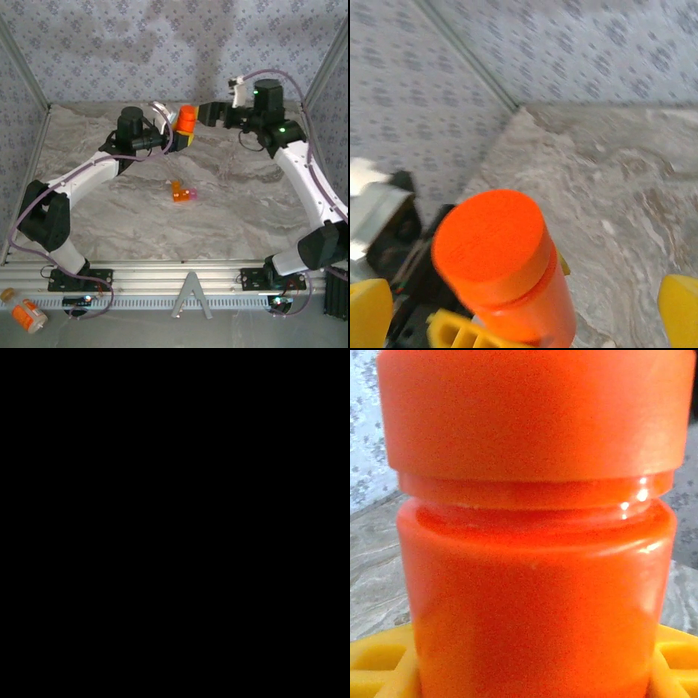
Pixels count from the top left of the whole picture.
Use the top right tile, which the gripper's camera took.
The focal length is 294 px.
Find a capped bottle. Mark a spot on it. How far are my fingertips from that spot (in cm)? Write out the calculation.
Where the fingertips would meet: pixel (525, 291), depth ≈ 9.3 cm
Capped bottle: pixel (505, 261), depth ≈ 11.2 cm
Ahead = object depth - fingertip depth = 11.2 - 9.3 = 1.9 cm
Right of the fingertips ≈ -0.7 cm
Down from the fingertips ≈ -0.4 cm
Straight-line distance = √(ahead² + right² + down²) = √(1.9² + (-0.7)² + (-0.4)²) = 2.1 cm
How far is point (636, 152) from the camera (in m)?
0.535
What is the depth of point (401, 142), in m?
0.736
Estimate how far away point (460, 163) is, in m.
0.855
